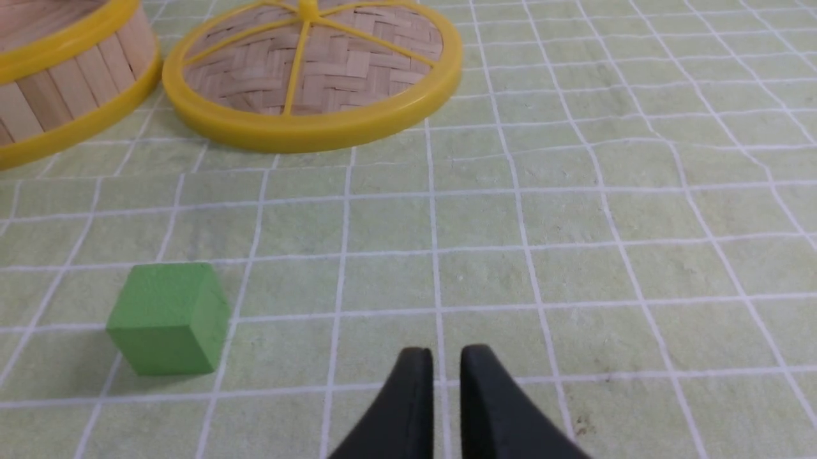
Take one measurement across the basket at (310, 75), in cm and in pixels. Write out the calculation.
Real size ≈ 21.4 cm
Endpoints: (163, 76), (459, 76)
Apparent size = 459 - 163 = 296 px
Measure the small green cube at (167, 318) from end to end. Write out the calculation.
Real size ≈ 5.0 cm
Endpoints: (107, 321), (228, 317)
Apparent size = √((228 - 107)² + (321 - 317)²) = 121 px
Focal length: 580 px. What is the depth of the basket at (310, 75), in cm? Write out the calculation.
Depth = focal length × real size / apparent size = 580 × 21.4 / 296 = 41.9 cm
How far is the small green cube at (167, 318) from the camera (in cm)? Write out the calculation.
Depth = focal length × real size / apparent size = 580 × 5.0 / 121 = 24.0 cm
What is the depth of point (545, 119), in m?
0.393
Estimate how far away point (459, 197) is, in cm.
32.7
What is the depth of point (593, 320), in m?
0.267
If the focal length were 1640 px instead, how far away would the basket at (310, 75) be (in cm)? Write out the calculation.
Depth = focal length × real size / apparent size = 1640 × 21.4 / 296 = 118.6 cm
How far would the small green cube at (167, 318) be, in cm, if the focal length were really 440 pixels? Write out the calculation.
Depth = focal length × real size / apparent size = 440 × 5.0 / 121 = 18.2 cm
